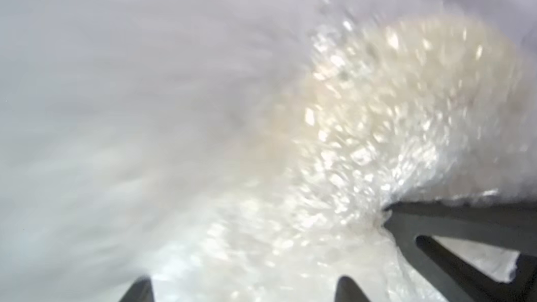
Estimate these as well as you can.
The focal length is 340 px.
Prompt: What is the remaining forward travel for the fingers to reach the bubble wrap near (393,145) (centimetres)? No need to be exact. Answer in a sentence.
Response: The bubble wrap near (393,145) lies ahead of the gripper tips, along the gripper axis, by 5 centimetres.

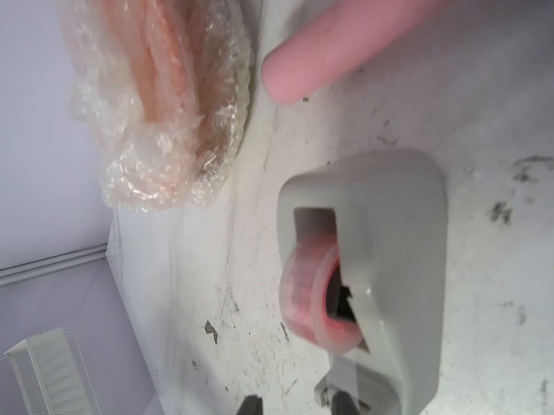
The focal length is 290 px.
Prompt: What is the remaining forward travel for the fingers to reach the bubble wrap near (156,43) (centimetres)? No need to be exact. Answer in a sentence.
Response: The bubble wrap near (156,43) lies ahead of the gripper tips, along the gripper axis, by 11 centimetres.

